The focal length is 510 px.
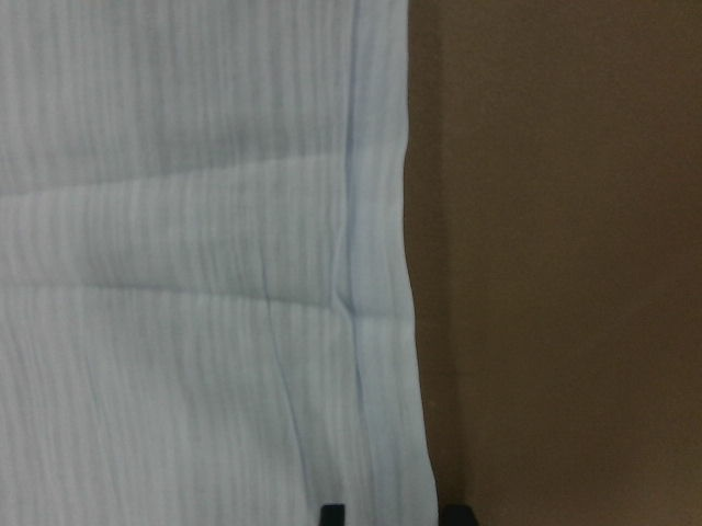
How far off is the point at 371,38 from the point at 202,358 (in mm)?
102

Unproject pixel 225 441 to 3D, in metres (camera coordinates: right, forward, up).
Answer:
(-0.039, 0.154, -0.055)

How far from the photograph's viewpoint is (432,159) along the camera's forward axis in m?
0.138

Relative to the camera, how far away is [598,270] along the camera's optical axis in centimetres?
13.8

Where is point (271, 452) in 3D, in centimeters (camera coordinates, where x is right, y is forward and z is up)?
(-2.4, 15.3, -5.8)

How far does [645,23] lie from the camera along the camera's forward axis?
0.421ft

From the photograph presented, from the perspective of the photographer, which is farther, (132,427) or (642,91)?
(132,427)

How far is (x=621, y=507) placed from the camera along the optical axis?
14.8 centimetres

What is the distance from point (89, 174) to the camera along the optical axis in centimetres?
14.6

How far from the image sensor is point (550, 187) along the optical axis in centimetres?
13.6

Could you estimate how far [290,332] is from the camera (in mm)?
147

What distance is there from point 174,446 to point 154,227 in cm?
6.8

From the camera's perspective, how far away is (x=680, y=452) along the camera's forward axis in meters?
0.144

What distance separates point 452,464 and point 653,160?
0.101 metres

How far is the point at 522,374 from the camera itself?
0.144 meters

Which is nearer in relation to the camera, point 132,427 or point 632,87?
point 632,87

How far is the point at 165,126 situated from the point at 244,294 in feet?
0.170

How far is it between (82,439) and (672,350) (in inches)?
6.99

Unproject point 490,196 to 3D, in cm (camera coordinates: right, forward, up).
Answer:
(3.8, 13.8, 1.8)

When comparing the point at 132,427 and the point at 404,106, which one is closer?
the point at 404,106

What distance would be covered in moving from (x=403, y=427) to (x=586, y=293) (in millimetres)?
64
